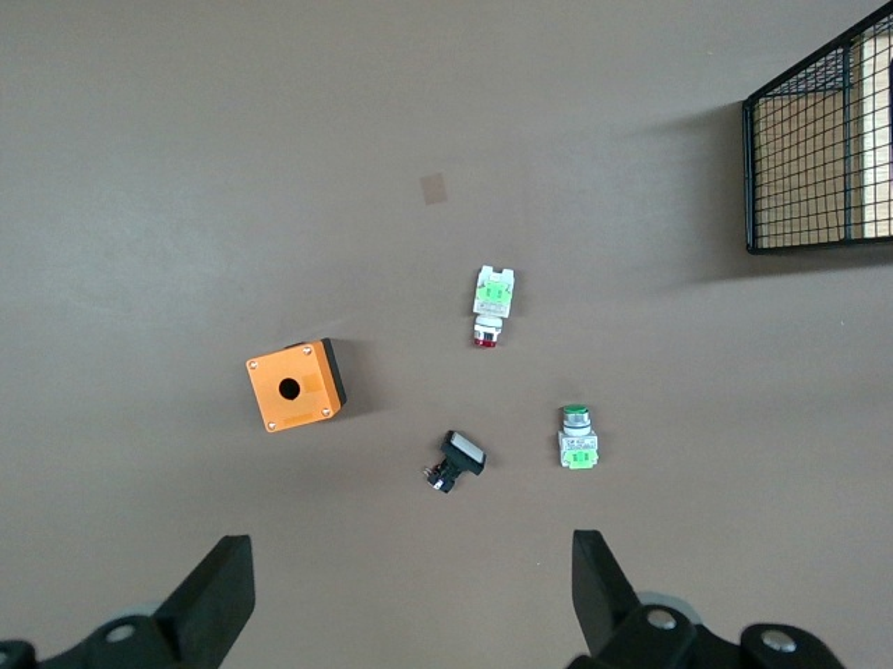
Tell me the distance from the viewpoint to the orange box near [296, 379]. 532 millimetres.
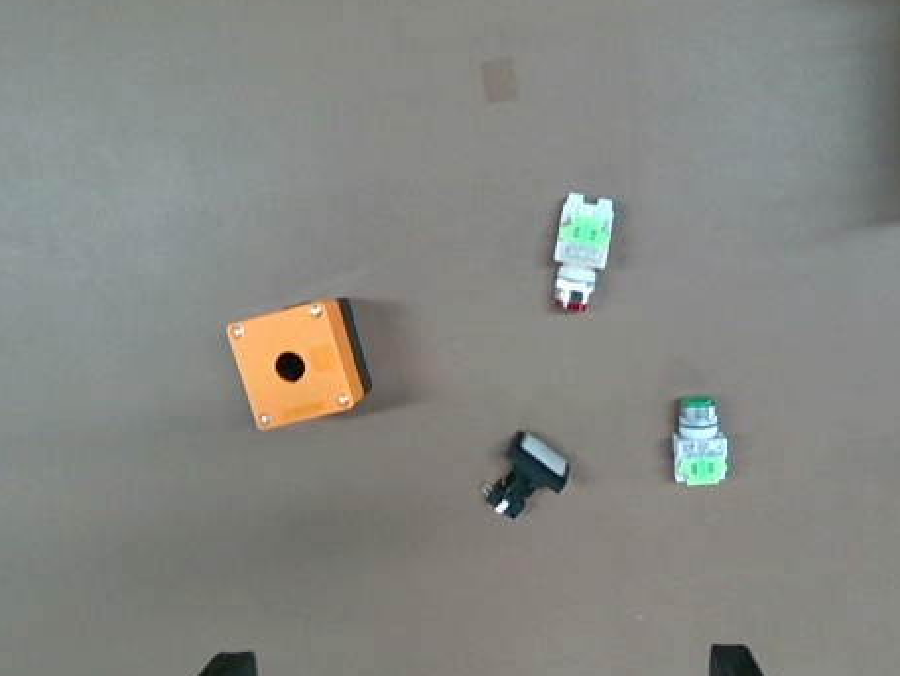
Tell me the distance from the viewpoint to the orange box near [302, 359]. 529 millimetres.
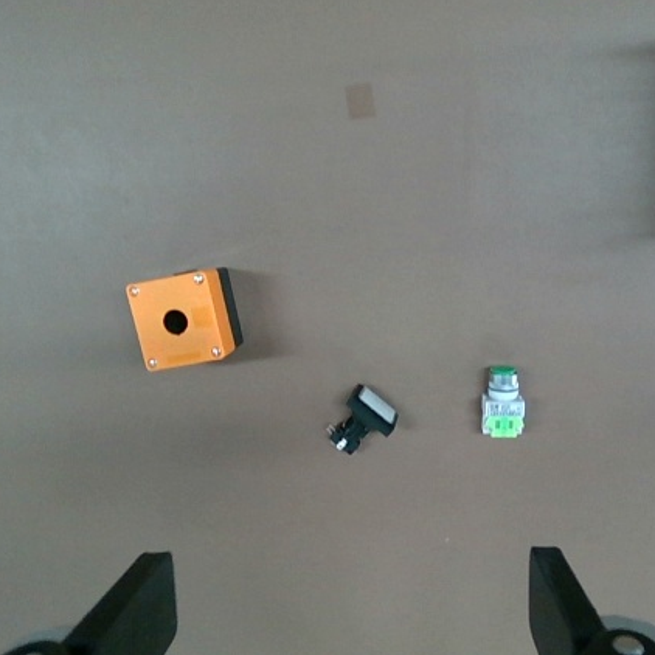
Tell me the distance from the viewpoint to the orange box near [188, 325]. 511 millimetres.
